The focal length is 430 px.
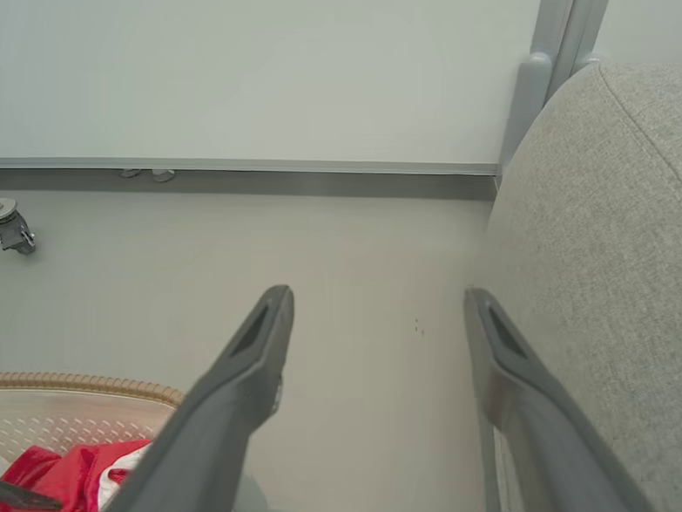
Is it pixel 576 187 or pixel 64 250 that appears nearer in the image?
pixel 576 187

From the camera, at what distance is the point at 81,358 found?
52.7 centimetres

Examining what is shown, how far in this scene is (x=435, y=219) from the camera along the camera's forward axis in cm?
65.9

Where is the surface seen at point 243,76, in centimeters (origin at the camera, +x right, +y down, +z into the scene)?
(-13.1, -24.1, 58.3)

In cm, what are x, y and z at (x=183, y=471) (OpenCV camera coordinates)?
(-2.3, 3.2, 6.3)

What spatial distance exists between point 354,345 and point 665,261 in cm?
37.9

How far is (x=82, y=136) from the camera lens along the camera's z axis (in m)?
0.68

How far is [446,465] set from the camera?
1.329 ft

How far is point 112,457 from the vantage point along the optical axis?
0.33 metres

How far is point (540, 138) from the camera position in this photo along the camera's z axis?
0.952 feet

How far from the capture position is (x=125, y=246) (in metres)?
0.67

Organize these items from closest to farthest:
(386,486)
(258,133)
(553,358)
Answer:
(553,358) < (386,486) < (258,133)

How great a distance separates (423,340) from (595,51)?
16.23 inches

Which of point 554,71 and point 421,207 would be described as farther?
point 421,207

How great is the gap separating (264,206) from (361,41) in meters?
0.30

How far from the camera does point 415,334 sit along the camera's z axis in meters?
0.51

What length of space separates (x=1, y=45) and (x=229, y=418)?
750 millimetres

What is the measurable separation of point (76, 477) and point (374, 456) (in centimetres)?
25.4

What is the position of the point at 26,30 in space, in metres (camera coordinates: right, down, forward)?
(-0.416, -0.298, 0.572)

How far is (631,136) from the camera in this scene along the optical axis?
21.2 cm

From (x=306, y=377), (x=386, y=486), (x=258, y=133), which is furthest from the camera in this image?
(x=258, y=133)

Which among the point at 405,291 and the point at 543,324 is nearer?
the point at 543,324

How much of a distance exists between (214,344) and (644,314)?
1.514 feet
